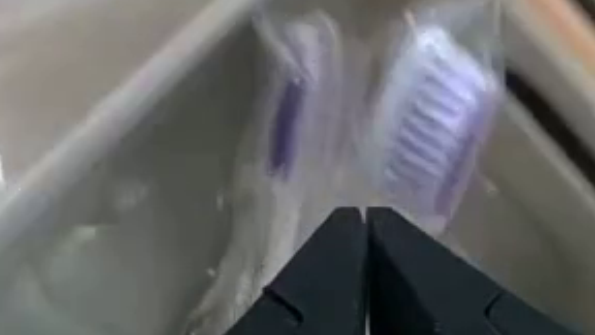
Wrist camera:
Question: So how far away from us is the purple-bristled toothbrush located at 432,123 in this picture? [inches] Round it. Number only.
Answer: 5

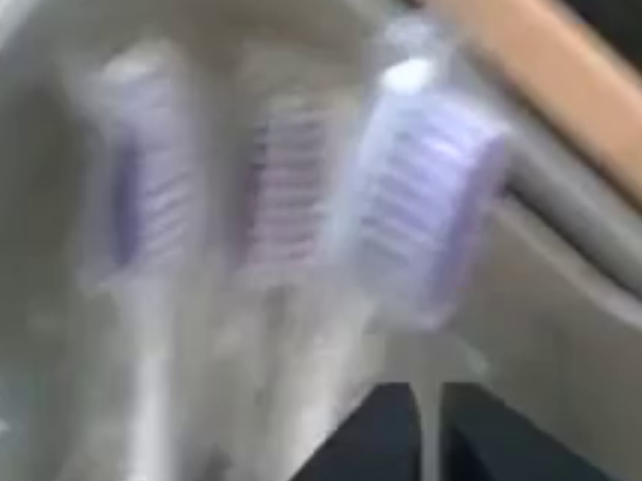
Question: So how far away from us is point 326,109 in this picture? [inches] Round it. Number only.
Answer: 5

